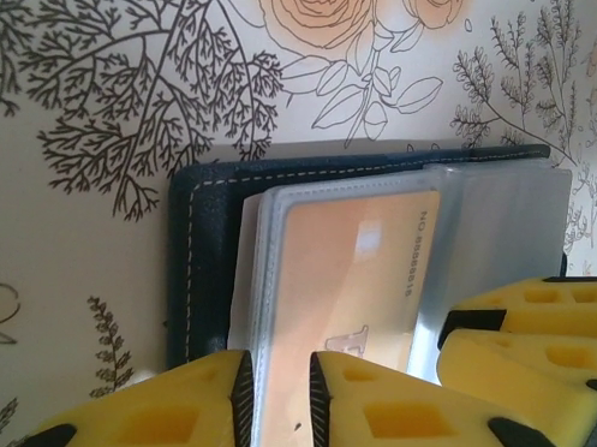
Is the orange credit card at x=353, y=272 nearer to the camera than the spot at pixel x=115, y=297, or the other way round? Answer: spot at pixel x=115, y=297
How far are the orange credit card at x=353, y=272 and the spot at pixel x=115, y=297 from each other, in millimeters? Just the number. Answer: 56
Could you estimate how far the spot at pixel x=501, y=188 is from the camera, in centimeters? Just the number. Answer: 15
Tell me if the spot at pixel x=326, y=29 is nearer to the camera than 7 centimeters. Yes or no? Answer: no
